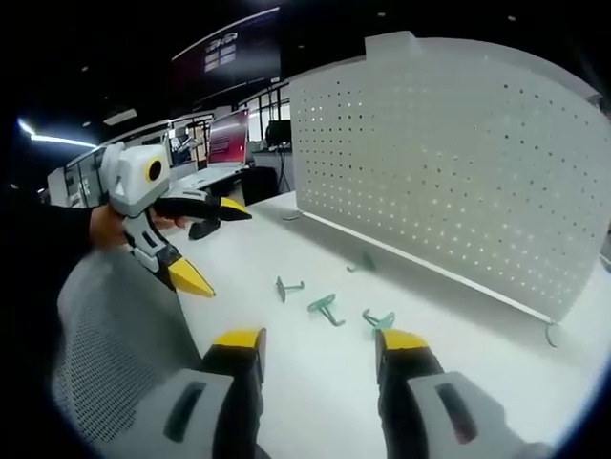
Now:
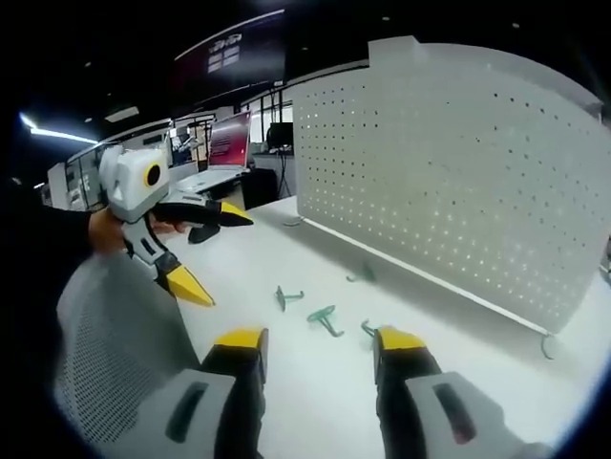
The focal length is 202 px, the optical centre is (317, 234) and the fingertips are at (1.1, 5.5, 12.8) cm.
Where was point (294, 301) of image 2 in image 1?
[294, 292]
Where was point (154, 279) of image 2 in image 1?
[155, 272]
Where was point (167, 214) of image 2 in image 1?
[168, 209]
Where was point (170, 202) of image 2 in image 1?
[171, 197]
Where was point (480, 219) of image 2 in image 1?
[479, 207]
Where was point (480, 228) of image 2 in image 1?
[479, 215]
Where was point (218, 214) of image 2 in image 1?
[218, 208]
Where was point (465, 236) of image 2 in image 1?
[464, 224]
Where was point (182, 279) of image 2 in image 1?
[183, 271]
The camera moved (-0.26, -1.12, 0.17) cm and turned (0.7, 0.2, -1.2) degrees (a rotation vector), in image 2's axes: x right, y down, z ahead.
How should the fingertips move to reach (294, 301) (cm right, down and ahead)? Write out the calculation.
Match in image 1: (294, 292)
Lens distortion: small
Without the rotation = (294, 292) rotated by (-0.7, -0.2, 1.2) degrees = (292, 294)
Disparity in y = 294 - 301 = -7 px, too small to triangulate
Depth by eye ≈ 30.3 cm
Right of the camera ≈ -3.6 cm
Down from the camera ≈ 10.5 cm
Offset = (right, down, depth) - fingertips = (-3.6, 10.5, 30.3) - (1.1, 5.5, 12.8) = (-4.7, 5.0, 17.5) cm
Between the fingers? no
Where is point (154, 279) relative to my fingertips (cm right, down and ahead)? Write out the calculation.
Match in image 1: (155, 272)
Lens distortion: too large to triangulate
Depth by eye ≈ 16.0 cm
Right of the camera ≈ -17.5 cm
Down from the camera ≈ 4.8 cm
Offset = (right, down, depth) - fingertips = (-17.5, 4.8, 16.0) - (1.1, 5.5, 12.8) = (-18.6, -0.7, 3.2) cm
Between the fingers? no
